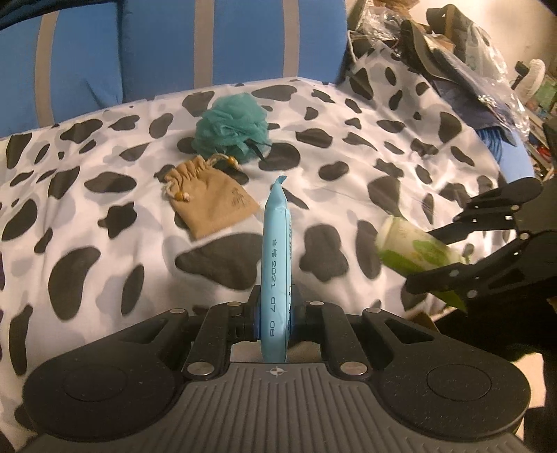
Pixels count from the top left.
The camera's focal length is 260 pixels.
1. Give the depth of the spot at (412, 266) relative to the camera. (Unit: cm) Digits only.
19.1
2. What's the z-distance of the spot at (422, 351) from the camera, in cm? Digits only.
6.2
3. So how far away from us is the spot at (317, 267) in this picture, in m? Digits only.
0.299
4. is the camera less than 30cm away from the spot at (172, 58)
no
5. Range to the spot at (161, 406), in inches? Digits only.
1.8
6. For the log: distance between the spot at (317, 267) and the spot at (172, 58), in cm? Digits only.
53.7
